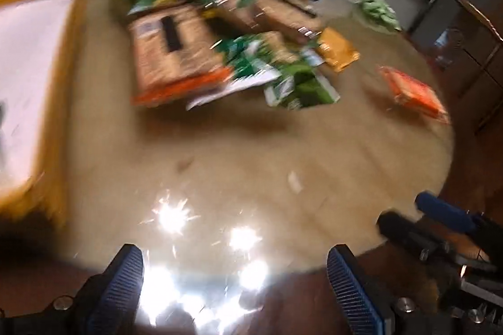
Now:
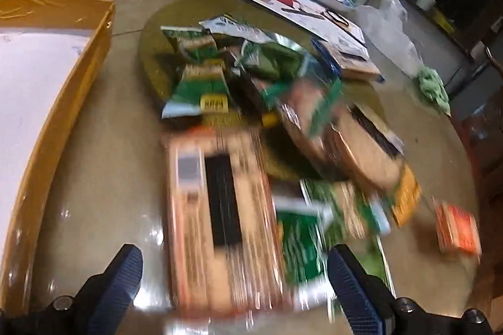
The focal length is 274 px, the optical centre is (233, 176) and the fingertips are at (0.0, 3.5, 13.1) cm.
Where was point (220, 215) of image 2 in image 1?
[168, 39]
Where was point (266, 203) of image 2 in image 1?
[200, 30]
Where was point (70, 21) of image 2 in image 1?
out of view
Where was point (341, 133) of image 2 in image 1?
[261, 3]
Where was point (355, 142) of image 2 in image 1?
[274, 7]
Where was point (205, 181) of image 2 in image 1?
[158, 29]
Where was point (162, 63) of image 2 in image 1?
[127, 2]
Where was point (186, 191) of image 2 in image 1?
[145, 36]
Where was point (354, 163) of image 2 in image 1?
[274, 18]
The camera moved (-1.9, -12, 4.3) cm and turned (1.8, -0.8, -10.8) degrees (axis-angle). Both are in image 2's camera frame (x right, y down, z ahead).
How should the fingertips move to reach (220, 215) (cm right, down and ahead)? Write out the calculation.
Match in image 1: (168, 39)
Lens distortion: too large to triangulate
Estimated depth ≈ 13.7 cm
Right of the camera = (x − centre x) × depth ÷ focal length = (220 − 233) × 13.7 ÷ 274 = -0.7 cm
Down from the camera = (y − centre y) × depth ÷ focal length = (215 − 176) × 13.7 ÷ 274 = 1.9 cm
Offset = (right, down, depth) − fingertips = (-0.7, 1.9, 13.7) − (0.0, 3.5, 13.1) = (-0.7, -1.6, 0.6) cm
Would the fingertips close on that exact spot? maybe
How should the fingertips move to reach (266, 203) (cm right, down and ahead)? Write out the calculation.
Match in image 1: (200, 30)
Lens distortion: too large to triangulate
Estimated depth ≈ 14.3 cm
Right of the camera = (x − centre x) × depth ÷ focal length = (266 − 233) × 14.3 ÷ 274 = 1.7 cm
Down from the camera = (y − centre y) × depth ÷ focal length = (203 − 176) × 14.3 ÷ 274 = 1.4 cm
Offset = (right, down, depth) − fingertips = (1.7, 1.4, 14.3) − (0.0, 3.5, 13.1) = (1.7, -2.1, 1.2) cm
Would the fingertips close on that exact spot? no
